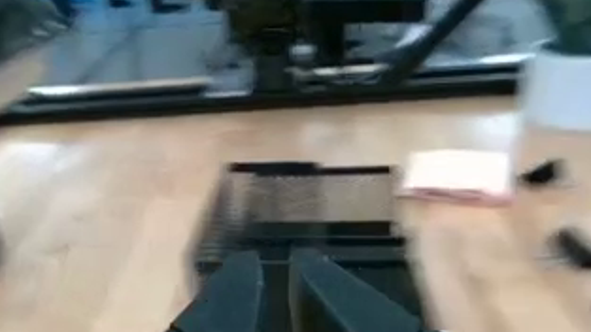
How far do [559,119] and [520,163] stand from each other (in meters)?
0.099

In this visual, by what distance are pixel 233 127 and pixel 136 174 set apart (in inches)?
5.75

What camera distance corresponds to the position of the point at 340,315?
0.078 meters

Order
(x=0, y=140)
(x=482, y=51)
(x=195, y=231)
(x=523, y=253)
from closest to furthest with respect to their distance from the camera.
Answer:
1. (x=523, y=253)
2. (x=195, y=231)
3. (x=0, y=140)
4. (x=482, y=51)

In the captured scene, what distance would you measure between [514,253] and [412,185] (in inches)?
4.21

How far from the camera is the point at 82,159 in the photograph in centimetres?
63.8

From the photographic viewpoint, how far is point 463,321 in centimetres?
37.4

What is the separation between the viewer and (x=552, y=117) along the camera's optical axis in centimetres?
64.3

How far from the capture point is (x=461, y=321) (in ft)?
1.227

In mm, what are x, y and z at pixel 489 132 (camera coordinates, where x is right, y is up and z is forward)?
(191, 33, 644)

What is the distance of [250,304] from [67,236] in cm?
44.4

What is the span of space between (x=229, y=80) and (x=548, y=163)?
1.359 feet

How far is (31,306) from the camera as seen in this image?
1.303 ft

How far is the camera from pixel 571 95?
24.64 inches

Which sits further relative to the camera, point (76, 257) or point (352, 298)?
point (76, 257)

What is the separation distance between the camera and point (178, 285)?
41.4cm

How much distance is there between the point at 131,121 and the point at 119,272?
34.9 centimetres

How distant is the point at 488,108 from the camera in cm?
71.0

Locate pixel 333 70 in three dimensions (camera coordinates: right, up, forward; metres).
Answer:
(0.046, 0.124, 0.812)

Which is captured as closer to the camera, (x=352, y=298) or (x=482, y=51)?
(x=352, y=298)

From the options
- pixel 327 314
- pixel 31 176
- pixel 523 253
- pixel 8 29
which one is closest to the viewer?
pixel 327 314

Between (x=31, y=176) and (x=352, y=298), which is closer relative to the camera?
(x=352, y=298)

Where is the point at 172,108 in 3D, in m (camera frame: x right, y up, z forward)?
(-0.155, 0.072, 0.752)
